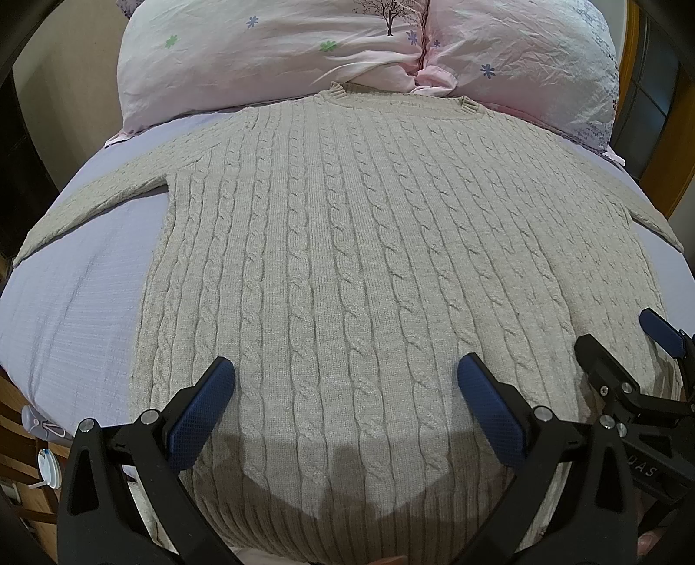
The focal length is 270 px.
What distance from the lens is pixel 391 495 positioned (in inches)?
3.35

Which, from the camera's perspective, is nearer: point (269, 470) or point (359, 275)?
point (269, 470)

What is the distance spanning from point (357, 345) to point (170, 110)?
16.84 inches

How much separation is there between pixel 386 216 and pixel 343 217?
27mm

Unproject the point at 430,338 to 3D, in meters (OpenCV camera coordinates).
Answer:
(0.040, 0.025, 0.121)

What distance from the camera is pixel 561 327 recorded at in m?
0.118

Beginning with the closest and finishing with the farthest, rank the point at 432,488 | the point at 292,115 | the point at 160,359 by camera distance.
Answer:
1. the point at 432,488
2. the point at 160,359
3. the point at 292,115

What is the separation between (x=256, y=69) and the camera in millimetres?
244

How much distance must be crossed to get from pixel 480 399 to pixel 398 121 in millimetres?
269

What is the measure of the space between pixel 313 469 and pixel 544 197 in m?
0.265

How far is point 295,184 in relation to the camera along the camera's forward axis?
181 mm

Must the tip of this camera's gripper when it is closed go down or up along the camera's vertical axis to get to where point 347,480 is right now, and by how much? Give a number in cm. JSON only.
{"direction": "down", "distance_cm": 4.5}

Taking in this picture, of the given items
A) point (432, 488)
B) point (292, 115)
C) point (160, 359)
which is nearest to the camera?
point (432, 488)

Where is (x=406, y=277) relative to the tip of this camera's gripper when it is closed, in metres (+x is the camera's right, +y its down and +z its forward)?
(0.032, -0.039, 0.008)

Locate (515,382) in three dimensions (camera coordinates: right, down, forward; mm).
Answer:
(83, 47, 106)

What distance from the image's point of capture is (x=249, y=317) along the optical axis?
127 millimetres

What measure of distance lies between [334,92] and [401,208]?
24.2 cm

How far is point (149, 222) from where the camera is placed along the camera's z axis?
174 mm

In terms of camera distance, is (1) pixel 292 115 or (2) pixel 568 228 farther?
(1) pixel 292 115

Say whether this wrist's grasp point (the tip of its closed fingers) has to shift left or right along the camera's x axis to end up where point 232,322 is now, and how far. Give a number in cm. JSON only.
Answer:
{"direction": "left", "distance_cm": 5.7}

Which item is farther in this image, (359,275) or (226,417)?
(359,275)

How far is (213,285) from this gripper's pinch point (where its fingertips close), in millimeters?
82

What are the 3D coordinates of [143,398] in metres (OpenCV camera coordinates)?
(-0.105, 0.058, 0.100)

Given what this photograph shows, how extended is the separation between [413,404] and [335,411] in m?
0.034

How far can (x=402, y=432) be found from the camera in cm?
10.0

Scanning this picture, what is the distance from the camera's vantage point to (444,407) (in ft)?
0.342

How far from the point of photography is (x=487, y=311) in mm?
127
